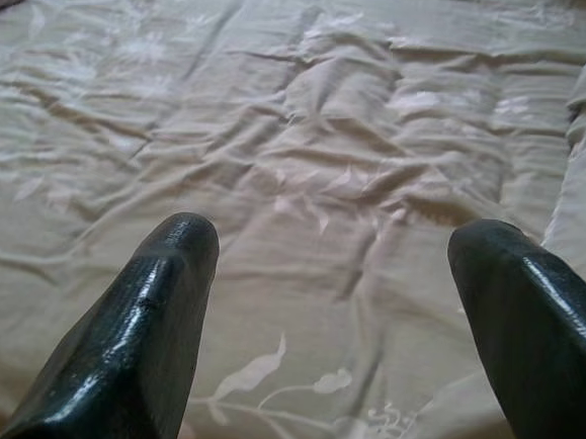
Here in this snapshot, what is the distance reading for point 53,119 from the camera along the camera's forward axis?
535 millimetres

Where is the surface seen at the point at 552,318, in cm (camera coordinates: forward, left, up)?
(6.4, -4.2, -1.6)

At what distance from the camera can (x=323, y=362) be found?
34.0 centimetres

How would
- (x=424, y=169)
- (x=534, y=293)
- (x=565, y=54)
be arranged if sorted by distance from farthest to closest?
1. (x=565, y=54)
2. (x=424, y=169)
3. (x=534, y=293)

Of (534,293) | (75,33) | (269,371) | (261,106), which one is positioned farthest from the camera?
(75,33)

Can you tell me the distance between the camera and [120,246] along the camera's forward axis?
413mm

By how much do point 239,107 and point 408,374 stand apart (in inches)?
15.46

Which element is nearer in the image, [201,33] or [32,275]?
[32,275]

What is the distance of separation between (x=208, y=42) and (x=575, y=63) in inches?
22.52

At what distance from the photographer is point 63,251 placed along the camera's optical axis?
0.410 metres

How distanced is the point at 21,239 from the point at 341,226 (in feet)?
1.074

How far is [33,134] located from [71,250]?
0.206 m

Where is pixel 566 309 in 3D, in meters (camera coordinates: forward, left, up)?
(0.063, -0.044, -0.014)

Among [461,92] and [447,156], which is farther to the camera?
[461,92]

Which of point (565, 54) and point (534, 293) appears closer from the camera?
point (534, 293)

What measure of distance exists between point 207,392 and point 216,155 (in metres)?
0.274

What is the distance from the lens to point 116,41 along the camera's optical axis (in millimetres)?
656

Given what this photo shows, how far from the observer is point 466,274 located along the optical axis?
0.096 meters

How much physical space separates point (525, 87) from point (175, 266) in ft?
2.140

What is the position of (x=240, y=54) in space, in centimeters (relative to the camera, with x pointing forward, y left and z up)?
(63.1, 8.3, 25.9)

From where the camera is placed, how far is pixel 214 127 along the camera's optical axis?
524 millimetres

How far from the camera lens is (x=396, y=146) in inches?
19.63

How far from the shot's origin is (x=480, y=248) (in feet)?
0.293
